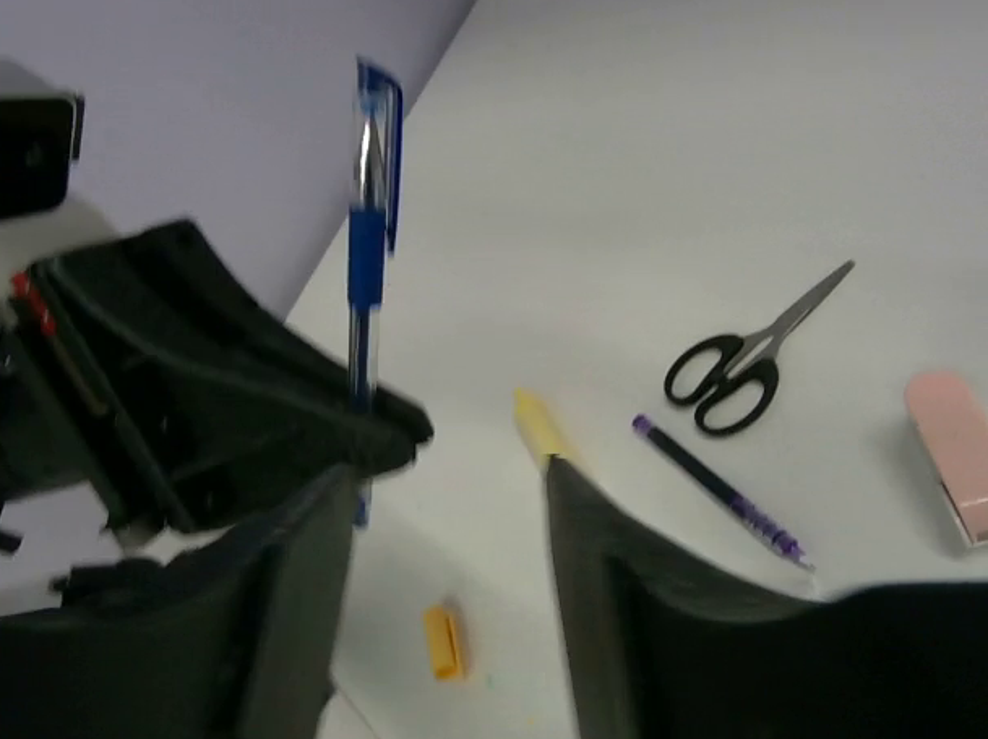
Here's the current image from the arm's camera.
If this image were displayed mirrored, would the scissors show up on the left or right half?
Left.

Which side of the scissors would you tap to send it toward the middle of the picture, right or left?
Right.

